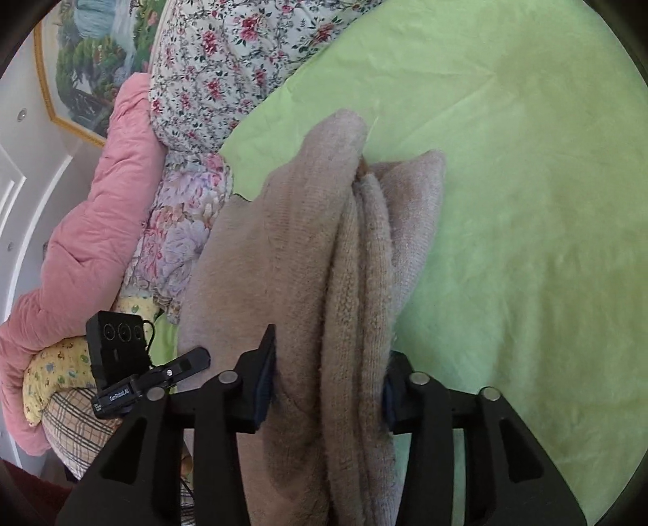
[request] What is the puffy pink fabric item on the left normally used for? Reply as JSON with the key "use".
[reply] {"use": "keeping warm in bed"}
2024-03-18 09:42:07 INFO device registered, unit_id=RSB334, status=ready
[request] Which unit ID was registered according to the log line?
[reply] The registered unit ID is RSB334.
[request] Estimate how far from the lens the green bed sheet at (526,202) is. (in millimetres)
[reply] 94
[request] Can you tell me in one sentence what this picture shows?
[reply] A black two-fingered gripper is at a folded beige-brown knitted cloth on a light green sheet, with floral fabrics and a puffy pink cover off to the left.
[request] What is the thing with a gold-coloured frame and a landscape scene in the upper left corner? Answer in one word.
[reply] Picture
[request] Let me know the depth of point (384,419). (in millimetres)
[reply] 75
